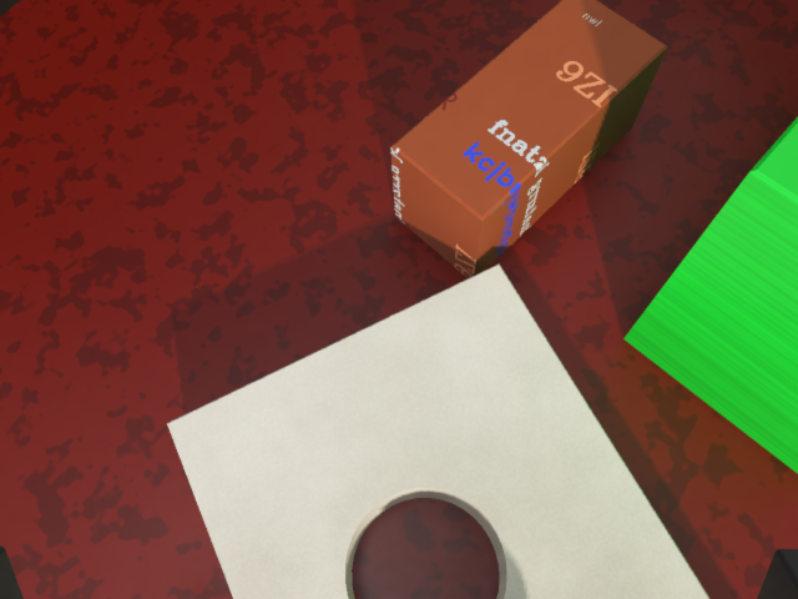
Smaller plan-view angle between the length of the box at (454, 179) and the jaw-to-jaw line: 45 degrees
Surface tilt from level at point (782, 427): 90 degrees
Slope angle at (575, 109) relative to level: 0 degrees
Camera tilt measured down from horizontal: 67 degrees
